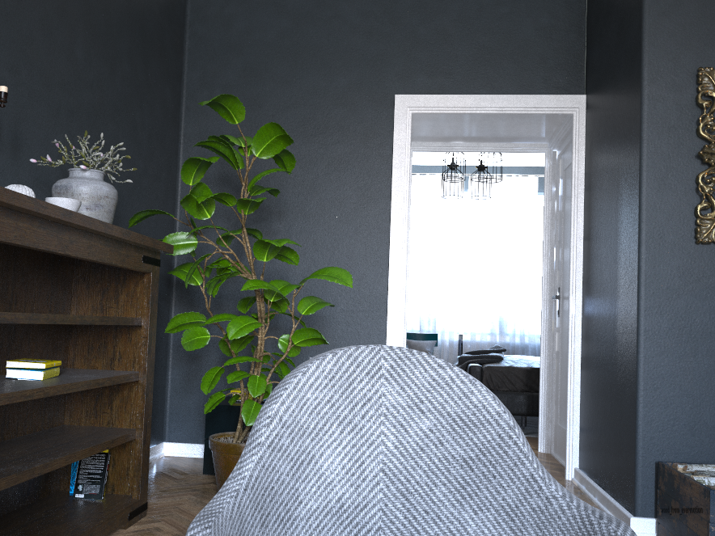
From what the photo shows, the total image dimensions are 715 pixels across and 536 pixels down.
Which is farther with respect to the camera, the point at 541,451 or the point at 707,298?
the point at 541,451

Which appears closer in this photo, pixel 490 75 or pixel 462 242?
pixel 490 75

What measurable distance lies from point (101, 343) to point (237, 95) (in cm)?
209

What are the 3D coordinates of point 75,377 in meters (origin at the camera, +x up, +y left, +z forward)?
(-0.40, 1.04, 2.60)

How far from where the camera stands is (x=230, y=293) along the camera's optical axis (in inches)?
176

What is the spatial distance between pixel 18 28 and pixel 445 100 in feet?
8.17

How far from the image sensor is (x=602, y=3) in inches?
158

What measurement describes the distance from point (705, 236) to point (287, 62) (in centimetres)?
268

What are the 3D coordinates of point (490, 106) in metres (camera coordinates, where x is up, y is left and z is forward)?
(0.98, -0.80, 4.39)

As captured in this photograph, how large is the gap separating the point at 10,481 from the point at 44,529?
526 millimetres

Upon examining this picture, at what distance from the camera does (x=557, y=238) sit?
16.9ft

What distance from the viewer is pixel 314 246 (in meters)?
4.44

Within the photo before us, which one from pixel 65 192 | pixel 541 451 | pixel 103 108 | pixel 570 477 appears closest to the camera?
pixel 65 192

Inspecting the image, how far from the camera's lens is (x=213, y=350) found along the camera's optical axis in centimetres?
444

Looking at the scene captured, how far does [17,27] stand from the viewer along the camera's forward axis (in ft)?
8.93

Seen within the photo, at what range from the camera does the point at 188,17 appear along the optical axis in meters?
4.64

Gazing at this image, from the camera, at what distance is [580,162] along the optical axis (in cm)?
431

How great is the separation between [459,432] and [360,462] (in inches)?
7.1

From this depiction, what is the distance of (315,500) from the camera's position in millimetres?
1183

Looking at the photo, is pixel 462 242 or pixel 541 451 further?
pixel 462 242

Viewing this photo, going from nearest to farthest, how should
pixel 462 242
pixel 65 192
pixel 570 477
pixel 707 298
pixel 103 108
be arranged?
pixel 65 192
pixel 707 298
pixel 103 108
pixel 570 477
pixel 462 242

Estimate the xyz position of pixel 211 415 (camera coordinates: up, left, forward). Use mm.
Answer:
(-804, 797, 3877)

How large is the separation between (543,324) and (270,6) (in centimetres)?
288
